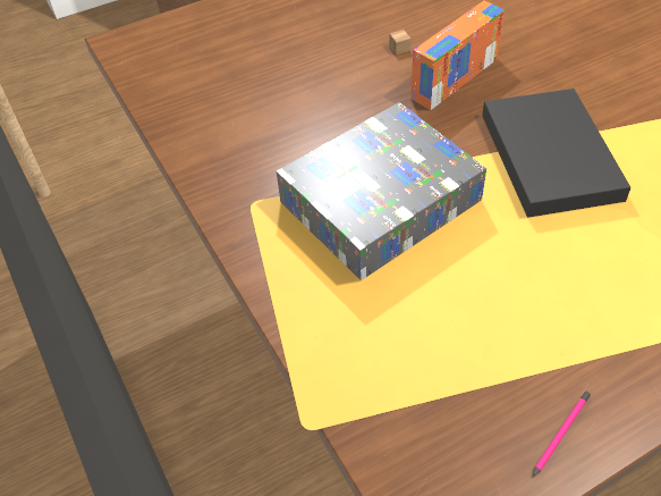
Does the camera see the pen at (x=561, y=433) at a greater distance than the box at (x=456, y=55)? no
Estimate the camera's range to the cube at (x=399, y=42). A rough figure will do. 50 in
Report the depth difference of point (x=34, y=345) with respect to point (x=456, y=44). A rough figure will do. 25 in
point (x=376, y=195) vs point (x=376, y=103), which is further away point (x=376, y=103)
How far off is point (x=373, y=420) from whoever took this picture? A rough figure will do. 34 in
Could you estimate how far point (x=355, y=379) is from the camera? A rough figure will do. 36 in
How far does point (x=342, y=244) lie from the point of view of this shot? A rough figure will do. 39 in
